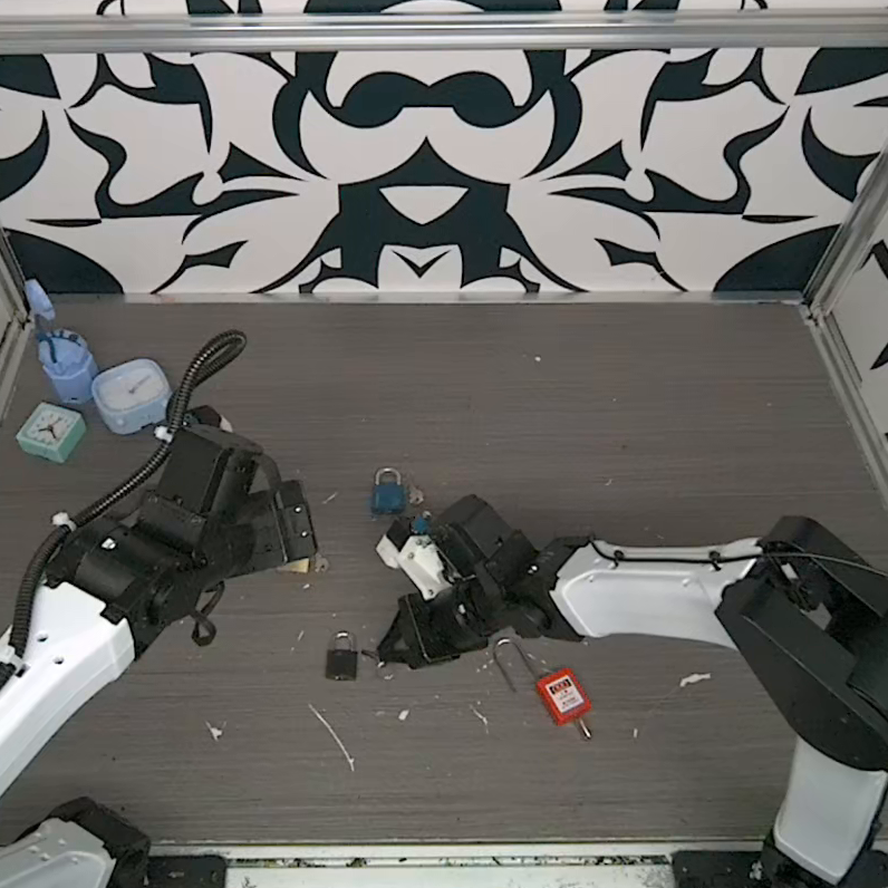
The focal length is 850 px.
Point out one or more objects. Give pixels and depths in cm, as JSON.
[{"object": "small black padlock", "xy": [343, 660], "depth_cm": 88.8}, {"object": "blue padlock", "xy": [387, 499], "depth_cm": 101.7}, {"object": "green small clock", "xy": [50, 431], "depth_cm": 105.7}, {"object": "blue pen holder", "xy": [69, 363], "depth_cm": 106.1}]
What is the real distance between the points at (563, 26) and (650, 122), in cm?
19.1
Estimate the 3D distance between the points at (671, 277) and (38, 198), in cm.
91.7
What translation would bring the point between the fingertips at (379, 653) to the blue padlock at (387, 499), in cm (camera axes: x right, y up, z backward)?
0.9, 14.5, -12.9
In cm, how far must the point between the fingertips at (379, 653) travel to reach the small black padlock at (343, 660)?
4.0
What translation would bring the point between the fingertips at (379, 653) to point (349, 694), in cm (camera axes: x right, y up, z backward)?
-3.1, -4.0, 0.8
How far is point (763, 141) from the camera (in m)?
1.094
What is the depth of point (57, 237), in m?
1.221
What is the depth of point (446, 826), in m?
0.801
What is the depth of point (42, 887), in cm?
57.3
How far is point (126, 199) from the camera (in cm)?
114.9
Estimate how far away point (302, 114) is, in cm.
106.6
